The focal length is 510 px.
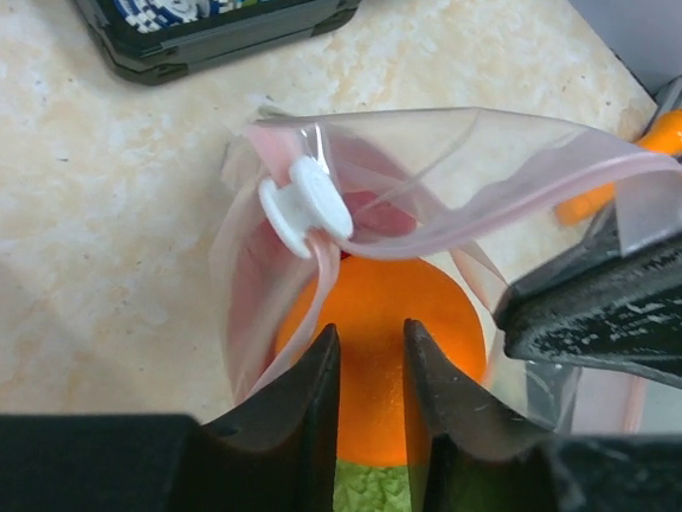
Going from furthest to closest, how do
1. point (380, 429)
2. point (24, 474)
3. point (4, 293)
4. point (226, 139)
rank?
point (226, 139)
point (4, 293)
point (380, 429)
point (24, 474)

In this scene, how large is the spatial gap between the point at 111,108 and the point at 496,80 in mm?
357

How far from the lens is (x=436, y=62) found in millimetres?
489

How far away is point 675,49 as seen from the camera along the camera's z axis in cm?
59.5

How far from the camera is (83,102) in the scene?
14.49 inches

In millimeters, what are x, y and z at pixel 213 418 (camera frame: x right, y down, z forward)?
(-20, 26, 81)

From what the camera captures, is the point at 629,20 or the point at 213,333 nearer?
the point at 213,333

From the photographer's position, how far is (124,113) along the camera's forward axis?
376 mm

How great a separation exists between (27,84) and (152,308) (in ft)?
0.565

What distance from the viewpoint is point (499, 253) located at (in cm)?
46.5

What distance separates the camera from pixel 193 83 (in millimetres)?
399

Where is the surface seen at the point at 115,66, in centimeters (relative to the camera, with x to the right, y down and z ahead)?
(-14.9, -12.5, 35.1)

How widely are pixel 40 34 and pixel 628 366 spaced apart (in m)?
0.416

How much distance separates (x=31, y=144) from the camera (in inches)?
13.80

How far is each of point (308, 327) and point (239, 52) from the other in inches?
13.12

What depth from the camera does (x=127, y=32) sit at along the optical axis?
33.7 cm

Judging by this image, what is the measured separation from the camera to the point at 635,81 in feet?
1.956

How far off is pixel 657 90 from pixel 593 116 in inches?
6.44

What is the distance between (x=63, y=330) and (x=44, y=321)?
0.47 inches

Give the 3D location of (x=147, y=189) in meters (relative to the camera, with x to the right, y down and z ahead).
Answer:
(-0.136, -0.047, 0.370)

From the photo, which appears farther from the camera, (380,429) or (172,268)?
(172,268)

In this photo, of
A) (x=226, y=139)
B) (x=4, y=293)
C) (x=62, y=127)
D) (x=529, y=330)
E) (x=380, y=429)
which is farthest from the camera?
(x=226, y=139)

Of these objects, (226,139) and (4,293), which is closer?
(4,293)
